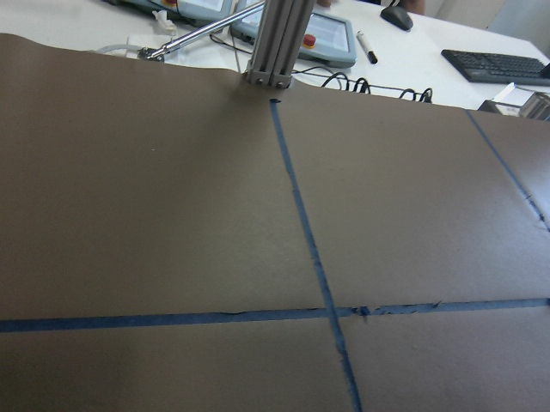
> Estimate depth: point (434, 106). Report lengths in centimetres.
73.4
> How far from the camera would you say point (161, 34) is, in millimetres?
817
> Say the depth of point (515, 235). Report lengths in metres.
0.561
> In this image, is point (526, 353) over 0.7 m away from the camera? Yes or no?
No
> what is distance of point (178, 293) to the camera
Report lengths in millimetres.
368
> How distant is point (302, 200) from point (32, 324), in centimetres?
30.2
